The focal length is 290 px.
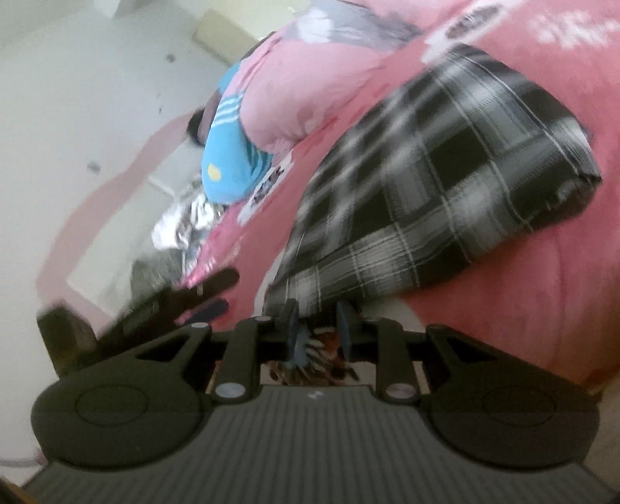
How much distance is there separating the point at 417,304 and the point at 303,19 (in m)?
0.709

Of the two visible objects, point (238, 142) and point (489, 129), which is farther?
point (238, 142)

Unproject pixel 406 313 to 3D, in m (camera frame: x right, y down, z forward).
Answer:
(0.049, 0.040, 0.146)

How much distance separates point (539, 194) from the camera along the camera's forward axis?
0.305 feet

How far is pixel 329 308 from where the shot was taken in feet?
0.530

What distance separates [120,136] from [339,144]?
1.529m

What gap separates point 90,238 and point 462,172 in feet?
4.386

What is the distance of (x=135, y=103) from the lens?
1.423m

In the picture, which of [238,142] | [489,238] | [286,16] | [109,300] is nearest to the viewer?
[489,238]

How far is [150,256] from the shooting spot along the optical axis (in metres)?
1.022

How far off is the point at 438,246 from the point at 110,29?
105.87 inches

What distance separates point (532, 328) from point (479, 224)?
0.053 meters

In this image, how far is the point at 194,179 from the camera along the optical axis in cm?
136.0

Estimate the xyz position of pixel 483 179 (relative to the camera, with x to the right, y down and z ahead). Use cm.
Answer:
(7.7, -2.7, 11.6)

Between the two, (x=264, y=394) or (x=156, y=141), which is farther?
(x=156, y=141)

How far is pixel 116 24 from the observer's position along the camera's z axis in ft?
4.849

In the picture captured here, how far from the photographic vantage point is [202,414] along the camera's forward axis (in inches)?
1.85

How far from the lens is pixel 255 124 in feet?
2.319

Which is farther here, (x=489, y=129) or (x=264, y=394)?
(x=489, y=129)

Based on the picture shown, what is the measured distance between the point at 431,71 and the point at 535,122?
0.142 m

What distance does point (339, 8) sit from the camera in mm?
503

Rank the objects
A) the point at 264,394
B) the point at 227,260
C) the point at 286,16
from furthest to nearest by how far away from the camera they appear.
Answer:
the point at 286,16 > the point at 227,260 > the point at 264,394

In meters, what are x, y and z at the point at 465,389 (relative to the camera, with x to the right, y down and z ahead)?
(0.033, 0.033, 0.053)
